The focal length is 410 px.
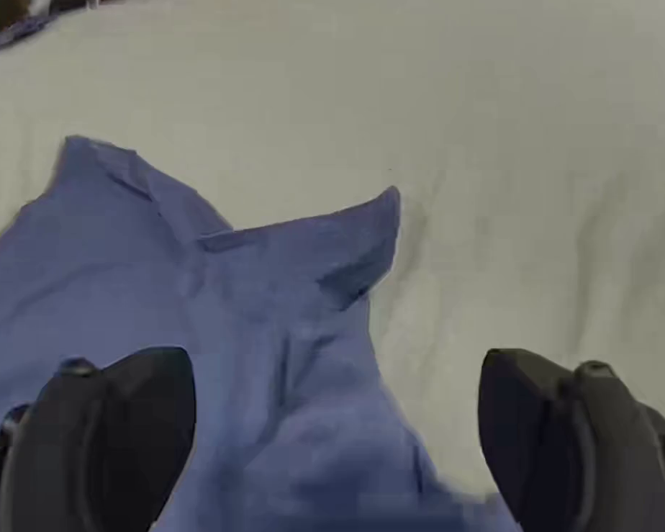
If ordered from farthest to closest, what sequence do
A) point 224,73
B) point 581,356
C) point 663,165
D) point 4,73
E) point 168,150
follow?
point 4,73 → point 224,73 → point 168,150 → point 663,165 → point 581,356

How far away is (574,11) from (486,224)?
0.438 metres

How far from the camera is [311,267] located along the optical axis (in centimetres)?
27.0

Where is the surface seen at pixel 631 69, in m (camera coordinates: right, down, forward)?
(0.347, -0.203, 0.347)

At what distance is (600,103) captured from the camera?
1.060ft

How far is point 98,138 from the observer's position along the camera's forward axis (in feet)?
1.396

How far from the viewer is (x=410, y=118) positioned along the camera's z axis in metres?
0.356

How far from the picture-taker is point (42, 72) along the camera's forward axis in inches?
24.11

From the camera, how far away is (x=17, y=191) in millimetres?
391

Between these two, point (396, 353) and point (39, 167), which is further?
point (39, 167)

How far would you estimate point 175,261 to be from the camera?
0.984 ft

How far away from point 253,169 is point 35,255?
9.06 inches

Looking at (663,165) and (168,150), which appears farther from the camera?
(168,150)

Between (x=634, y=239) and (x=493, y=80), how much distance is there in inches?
8.81

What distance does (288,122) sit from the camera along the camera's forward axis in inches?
15.03

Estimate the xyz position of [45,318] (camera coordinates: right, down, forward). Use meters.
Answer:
(-0.233, 0.056, 0.286)

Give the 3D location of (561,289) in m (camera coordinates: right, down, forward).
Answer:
(0.144, 0.021, 0.237)

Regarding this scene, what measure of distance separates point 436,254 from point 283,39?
16.16 inches

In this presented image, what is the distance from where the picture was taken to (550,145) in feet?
1.002

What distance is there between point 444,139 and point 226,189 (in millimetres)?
194

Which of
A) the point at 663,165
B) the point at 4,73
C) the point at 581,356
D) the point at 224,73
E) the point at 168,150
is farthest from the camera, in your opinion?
the point at 4,73

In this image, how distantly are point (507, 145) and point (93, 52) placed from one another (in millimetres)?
749

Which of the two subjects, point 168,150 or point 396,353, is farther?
point 168,150
